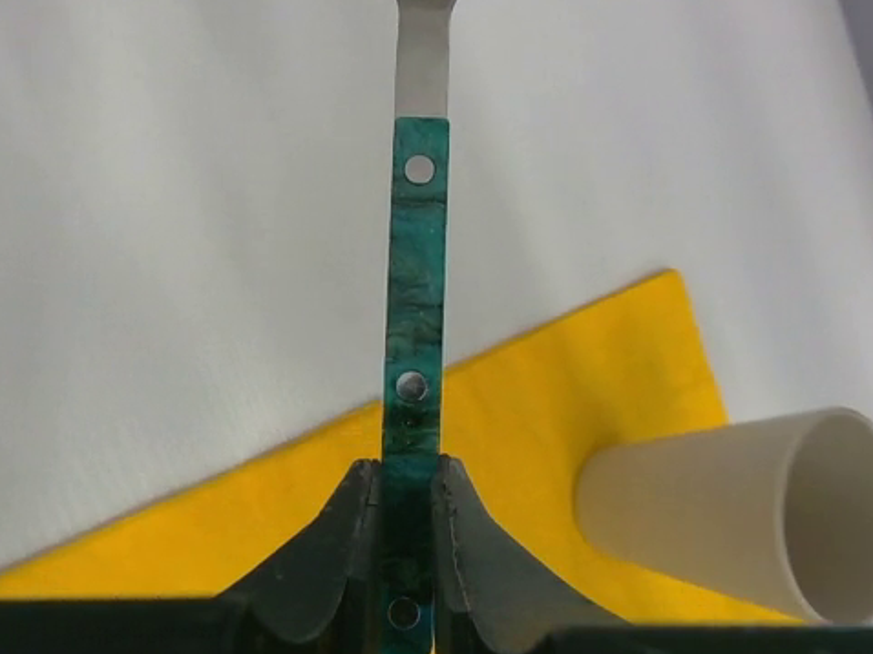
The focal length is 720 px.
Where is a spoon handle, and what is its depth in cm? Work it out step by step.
Position in the image: (411, 441)
Opposite edges: (383, 392), (440, 394)
Span in pixels = √((440 − 383)² + (394 − 392)²) = 57 px
True span ≈ 1.1 cm
Depth = focal length × true span ÷ span in pixels = 720 × 1.1 ÷ 57 = 13.9 cm
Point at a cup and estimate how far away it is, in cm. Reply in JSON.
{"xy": [777, 514], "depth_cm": 25.9}
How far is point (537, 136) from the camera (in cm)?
38.6
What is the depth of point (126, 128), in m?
0.285
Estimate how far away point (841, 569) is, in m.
0.305
